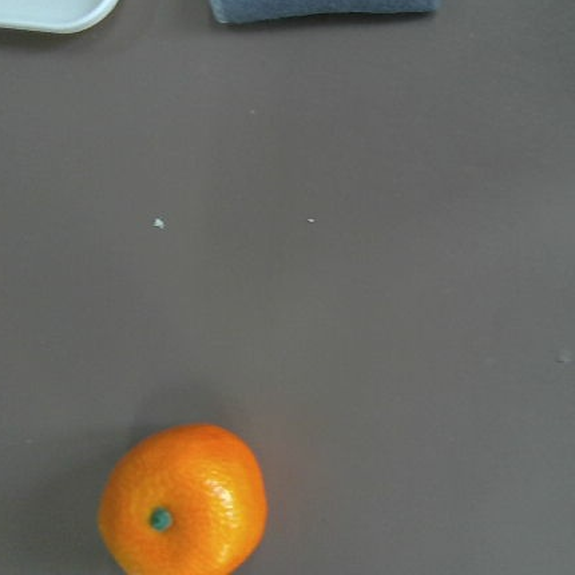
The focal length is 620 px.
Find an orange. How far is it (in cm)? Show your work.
Pixel: (182, 511)
Edge pixels: (102, 499), (265, 499)
Size in the image = 265 - 102 = 163 px
Real size ≈ 7.1 cm
Distance from the camera = focal length * real size / size in the image = 620 * 7.1 / 163 = 27.0 cm
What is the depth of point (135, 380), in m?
0.328
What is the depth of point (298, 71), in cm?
33.4
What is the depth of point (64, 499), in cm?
32.6
